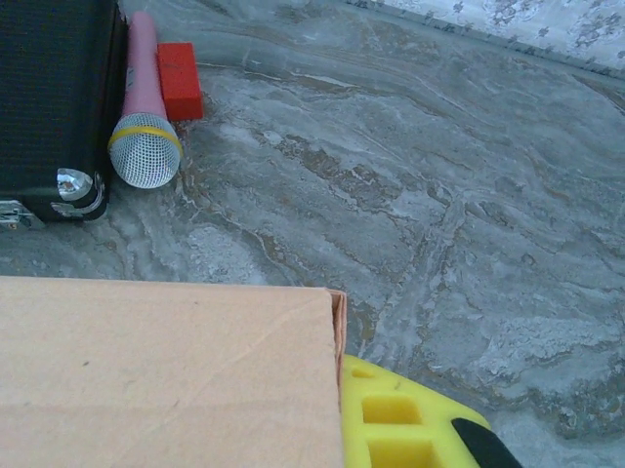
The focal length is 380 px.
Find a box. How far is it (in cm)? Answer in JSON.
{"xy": [124, 372], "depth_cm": 5.7}
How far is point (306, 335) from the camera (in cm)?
6.5
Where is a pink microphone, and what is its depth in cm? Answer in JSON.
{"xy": [144, 143], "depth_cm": 26.9}
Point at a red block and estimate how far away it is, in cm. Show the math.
Position in the image: (181, 90)
Opposite edges: (172, 43), (186, 119)
Span in the image = √((186 - 172)² + (119 - 43)²) = 77 px
True span ≈ 6.6 cm
Distance from the camera = focal length × true span / span in the image = 380 × 6.6 / 77 = 32.6 cm
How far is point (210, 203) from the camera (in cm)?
31.6
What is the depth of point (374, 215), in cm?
34.4
